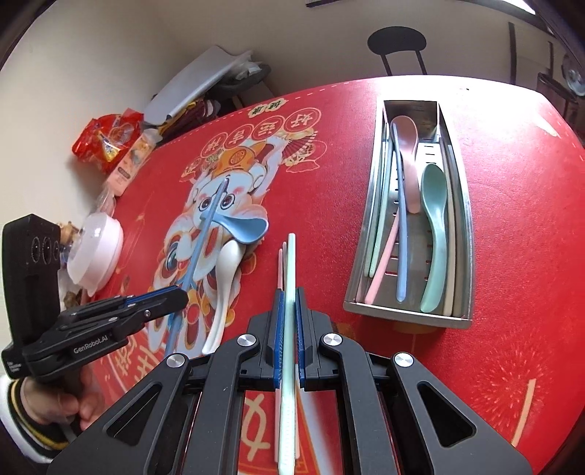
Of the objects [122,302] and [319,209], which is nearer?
[122,302]

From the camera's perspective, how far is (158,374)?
5.7 centimetres

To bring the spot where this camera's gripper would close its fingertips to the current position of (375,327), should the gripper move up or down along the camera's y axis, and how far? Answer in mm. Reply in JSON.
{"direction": "down", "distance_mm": 35}

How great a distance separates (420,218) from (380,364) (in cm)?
17.7

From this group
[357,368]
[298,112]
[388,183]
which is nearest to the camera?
[357,368]

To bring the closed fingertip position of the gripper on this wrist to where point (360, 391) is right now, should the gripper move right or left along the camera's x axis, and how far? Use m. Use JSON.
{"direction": "right", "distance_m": 0.020}

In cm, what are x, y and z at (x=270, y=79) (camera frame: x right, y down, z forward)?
(-9.5, -88.2, 98.8)

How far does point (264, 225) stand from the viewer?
0.252 m

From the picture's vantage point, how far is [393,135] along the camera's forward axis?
24.5 centimetres

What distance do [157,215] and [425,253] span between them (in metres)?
0.482

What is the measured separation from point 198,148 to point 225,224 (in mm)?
332

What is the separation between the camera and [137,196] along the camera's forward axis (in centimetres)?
55.4

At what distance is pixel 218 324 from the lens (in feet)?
0.765

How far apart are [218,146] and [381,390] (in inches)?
20.05

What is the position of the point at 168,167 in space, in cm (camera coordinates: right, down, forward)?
(-33.0, -20.9, 53.6)

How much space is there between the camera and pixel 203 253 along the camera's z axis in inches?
11.99

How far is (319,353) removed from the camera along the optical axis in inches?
2.97

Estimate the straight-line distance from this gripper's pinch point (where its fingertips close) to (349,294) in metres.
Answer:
0.052

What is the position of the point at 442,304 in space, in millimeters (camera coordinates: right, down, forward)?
(128, 51, 150)

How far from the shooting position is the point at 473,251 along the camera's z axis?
0.418ft

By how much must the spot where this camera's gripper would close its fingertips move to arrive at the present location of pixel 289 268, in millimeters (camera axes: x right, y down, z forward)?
(0, -20, 16)

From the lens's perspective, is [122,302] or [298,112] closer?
[122,302]

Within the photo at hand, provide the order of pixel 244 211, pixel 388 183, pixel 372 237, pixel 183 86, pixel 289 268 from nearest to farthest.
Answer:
pixel 289 268 → pixel 372 237 → pixel 388 183 → pixel 244 211 → pixel 183 86

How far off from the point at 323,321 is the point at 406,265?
0.406 ft

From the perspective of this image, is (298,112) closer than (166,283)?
No

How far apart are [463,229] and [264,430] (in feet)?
0.861

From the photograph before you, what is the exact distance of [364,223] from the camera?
0.587ft
